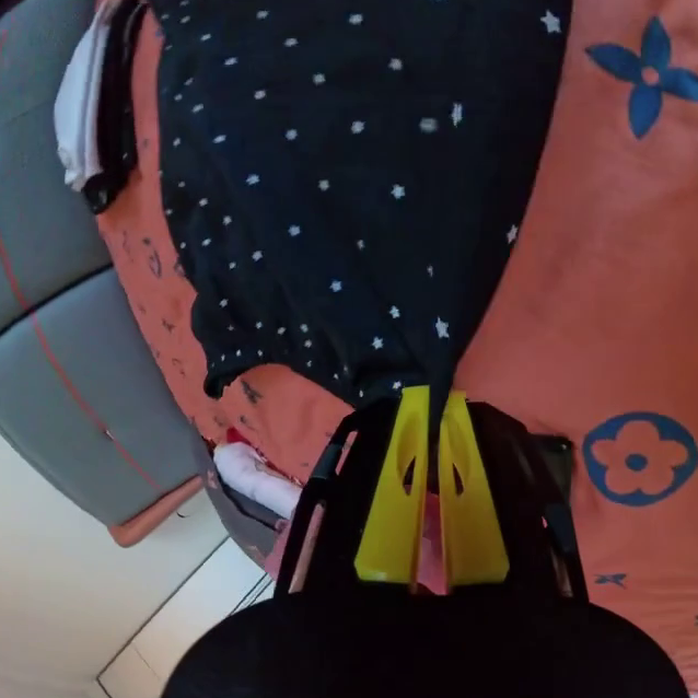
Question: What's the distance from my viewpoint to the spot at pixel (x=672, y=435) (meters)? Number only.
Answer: 0.086

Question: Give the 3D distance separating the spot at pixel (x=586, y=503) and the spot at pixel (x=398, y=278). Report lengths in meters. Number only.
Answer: 0.184

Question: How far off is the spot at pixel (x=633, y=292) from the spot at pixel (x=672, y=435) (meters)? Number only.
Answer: 0.077

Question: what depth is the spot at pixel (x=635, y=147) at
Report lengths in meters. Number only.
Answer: 0.060

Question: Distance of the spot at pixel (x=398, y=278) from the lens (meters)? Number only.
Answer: 0.162

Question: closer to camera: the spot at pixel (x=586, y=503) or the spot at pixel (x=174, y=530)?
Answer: spot at pixel (x=586, y=503)

